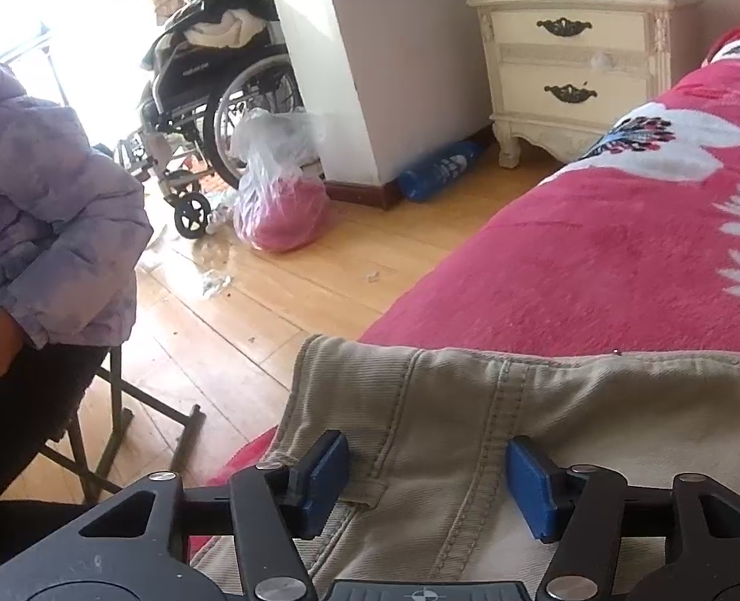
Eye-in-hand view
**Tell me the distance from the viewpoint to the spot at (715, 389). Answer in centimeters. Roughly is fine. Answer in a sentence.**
The spot at (715, 389) is at a depth of 13cm.

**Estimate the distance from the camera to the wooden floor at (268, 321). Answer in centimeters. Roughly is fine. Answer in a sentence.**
The image puts the wooden floor at (268, 321) at a depth of 114cm.

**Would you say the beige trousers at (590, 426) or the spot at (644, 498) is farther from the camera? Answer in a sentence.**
From the camera's viewpoint, the farther of the beige trousers at (590, 426) and the spot at (644, 498) is the beige trousers at (590, 426).

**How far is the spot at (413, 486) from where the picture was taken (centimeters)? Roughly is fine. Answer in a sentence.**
The depth of the spot at (413, 486) is 14cm.

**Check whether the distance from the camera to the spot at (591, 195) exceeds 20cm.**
Yep.

